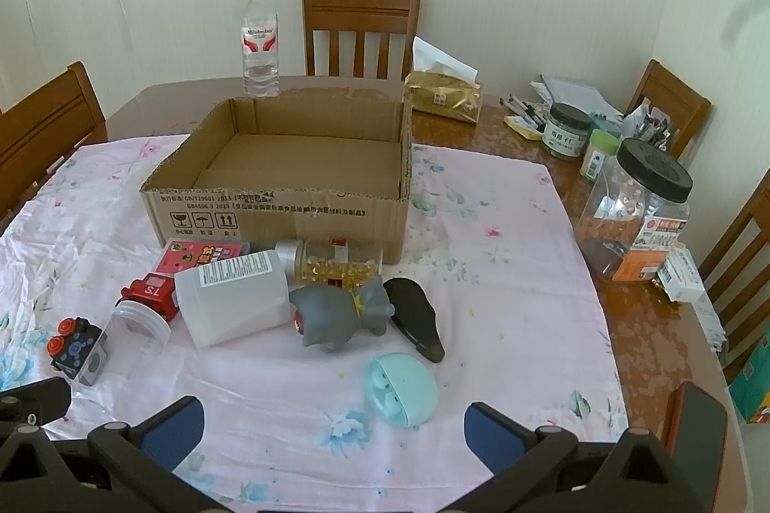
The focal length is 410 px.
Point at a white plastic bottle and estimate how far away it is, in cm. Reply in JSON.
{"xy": [260, 19], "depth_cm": 51.6}
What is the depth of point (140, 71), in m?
1.297
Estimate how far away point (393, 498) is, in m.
0.250
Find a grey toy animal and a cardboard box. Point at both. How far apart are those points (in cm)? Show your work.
Grey toy animal: pixel (329, 312), depth ≈ 30.2 cm
Cardboard box: pixel (314, 163), depth ≈ 48.2 cm
Difference in the image plane ≈ 18.6 cm
Depth difference = 48.2 - 30.2 = 18.0 cm
Distance = √(difference in the image plane² + depth difference²) = √(18.6² + 18.0²) = 25.9 cm
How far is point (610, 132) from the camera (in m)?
0.485
